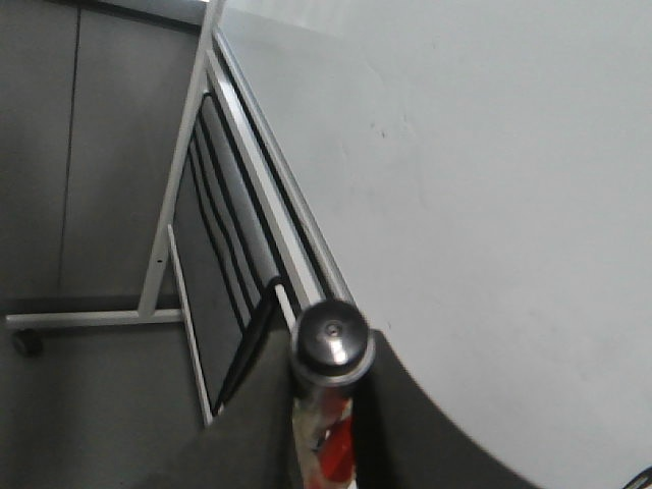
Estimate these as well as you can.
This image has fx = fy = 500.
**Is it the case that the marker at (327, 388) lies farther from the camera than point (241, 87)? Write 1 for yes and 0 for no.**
0

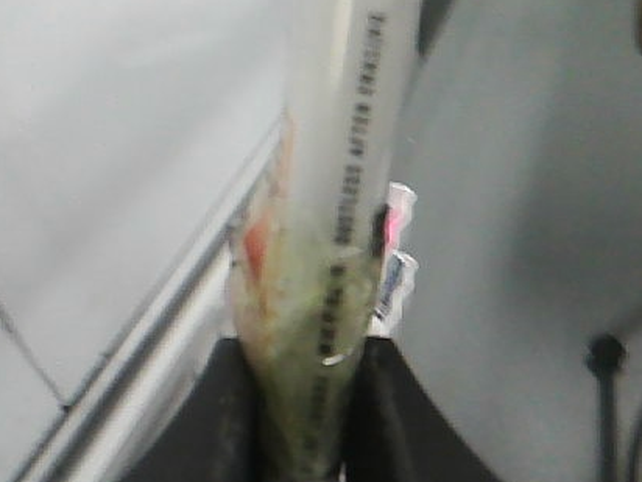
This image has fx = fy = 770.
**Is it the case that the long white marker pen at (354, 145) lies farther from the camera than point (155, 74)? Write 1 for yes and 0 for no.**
0

